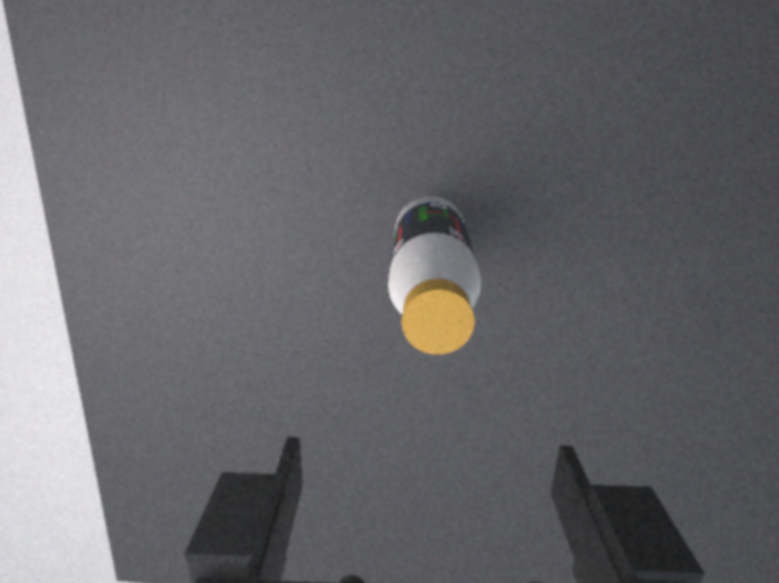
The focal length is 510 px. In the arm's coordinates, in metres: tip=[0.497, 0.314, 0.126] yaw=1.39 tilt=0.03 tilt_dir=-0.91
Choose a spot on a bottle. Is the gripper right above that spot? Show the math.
Bottle: pixel (434, 275)
Where the gripper would land: (423, 337)
Error right in the image ≈ 0.004 m
Error up in the image ≈ 0.022 m
Image right, in the arm's axes = (cos(yaw), sin(yaw)) = (cos(1.39), sin(1.39)) = (0.180, 0.984)
Image up, in the arm's axes = (-sin(yaw), cos(yaw)) = (-0.984, 0.180)
Move = error right · image right + error up · image up = 0.004 · (0.180, 0.984) + 0.022 · (-0.984, 0.180) = (-0.021, 0.008) m
Goal = tip + move = (0.497, 0.314) + (-0.021, 0.008) = (0.476, 0.322) m
Distance to move = √((-0.021)² + 0.008²) = 0.022 m
Lined up (within 0.02 m)? 0.022 ≥ 0.02, so no
